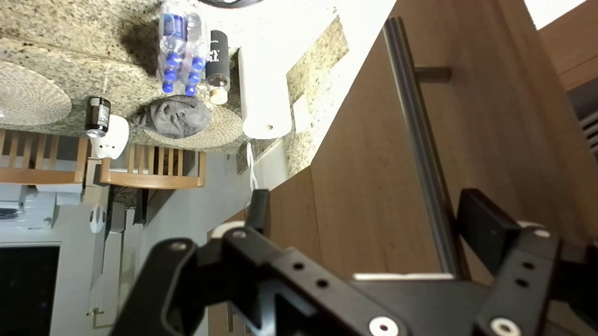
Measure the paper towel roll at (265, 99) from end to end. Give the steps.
Real size ~ 31.3 cm
Opposite edges: (261, 43), (268, 139)
Size in the image = sqrt((268 - 261)**2 + (139 - 43)**2) = 96 px
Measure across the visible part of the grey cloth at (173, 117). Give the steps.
Real size ~ 28.5 cm
Opposite edges: (135, 124), (210, 111)
Size in the image = sqrt((210 - 135)**2 + (124 - 111)**2) = 76 px
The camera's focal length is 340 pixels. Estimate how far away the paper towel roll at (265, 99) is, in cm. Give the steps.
Depth = focal length * real size / size in the image = 340 * 31.3 / 96 = 110.9 cm
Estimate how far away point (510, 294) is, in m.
0.081
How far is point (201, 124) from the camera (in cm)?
121.8
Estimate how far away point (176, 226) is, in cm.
268.4
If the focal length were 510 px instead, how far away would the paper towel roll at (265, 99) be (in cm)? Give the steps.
Depth = focal length * real size / size in the image = 510 * 31.3 / 96 = 166.3 cm
